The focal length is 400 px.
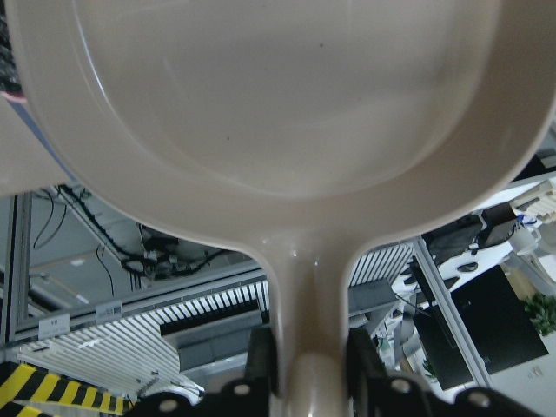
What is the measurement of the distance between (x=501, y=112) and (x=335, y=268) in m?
0.104

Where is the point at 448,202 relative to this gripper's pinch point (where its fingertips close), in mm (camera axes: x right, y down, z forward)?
(56, -60, 3)

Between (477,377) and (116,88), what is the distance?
114.6cm

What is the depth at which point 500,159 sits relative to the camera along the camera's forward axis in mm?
165

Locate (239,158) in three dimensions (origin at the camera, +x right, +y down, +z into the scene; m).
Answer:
(-0.020, -0.025, 0.199)

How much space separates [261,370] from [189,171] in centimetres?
10.1

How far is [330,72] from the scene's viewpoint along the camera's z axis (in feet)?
0.659

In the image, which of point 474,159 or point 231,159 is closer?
point 474,159

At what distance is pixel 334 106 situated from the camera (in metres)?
0.204

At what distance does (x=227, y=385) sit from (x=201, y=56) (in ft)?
0.485

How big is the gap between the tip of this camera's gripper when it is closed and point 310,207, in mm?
62

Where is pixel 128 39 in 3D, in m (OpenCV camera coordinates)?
(-0.069, -0.077, 0.184)

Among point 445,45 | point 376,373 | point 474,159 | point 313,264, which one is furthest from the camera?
point 445,45

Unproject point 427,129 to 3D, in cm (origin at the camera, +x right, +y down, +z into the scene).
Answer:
(7.3, -3.9, 19.9)

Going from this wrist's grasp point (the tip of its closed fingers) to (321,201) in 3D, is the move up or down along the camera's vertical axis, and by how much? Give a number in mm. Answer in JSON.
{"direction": "up", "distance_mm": 61}

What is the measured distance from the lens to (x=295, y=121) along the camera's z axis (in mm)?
204

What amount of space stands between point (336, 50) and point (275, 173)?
0.220ft

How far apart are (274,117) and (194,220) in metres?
0.074

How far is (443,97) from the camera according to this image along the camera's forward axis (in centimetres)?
19.8

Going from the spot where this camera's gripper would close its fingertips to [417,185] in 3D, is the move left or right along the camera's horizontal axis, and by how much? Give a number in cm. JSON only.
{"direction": "right", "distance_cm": 5.0}

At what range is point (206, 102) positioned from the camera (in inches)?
7.79

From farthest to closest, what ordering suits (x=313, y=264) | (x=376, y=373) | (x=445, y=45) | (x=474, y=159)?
(x=445, y=45), (x=474, y=159), (x=313, y=264), (x=376, y=373)

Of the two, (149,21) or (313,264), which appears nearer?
(313,264)

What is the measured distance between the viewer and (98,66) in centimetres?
17.8

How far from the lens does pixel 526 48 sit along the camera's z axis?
6.74 inches

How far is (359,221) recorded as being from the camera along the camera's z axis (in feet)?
0.532

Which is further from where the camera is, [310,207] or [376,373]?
[310,207]
